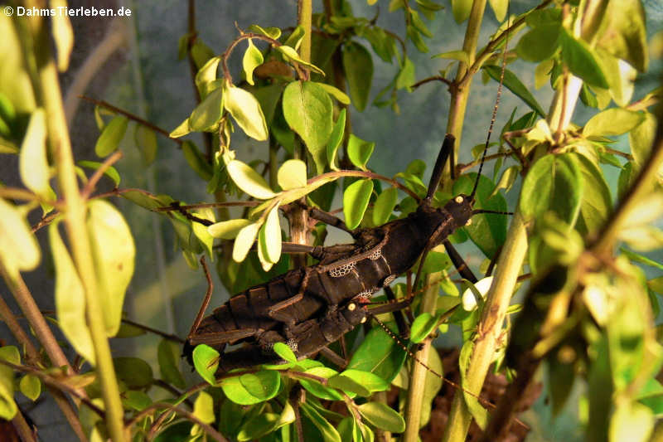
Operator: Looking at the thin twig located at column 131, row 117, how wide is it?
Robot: 0.1 centimeters
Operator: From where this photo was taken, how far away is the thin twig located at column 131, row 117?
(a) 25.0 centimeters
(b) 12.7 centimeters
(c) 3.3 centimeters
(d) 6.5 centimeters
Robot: b
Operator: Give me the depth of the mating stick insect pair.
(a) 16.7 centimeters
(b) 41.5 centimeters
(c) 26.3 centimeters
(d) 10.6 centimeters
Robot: d
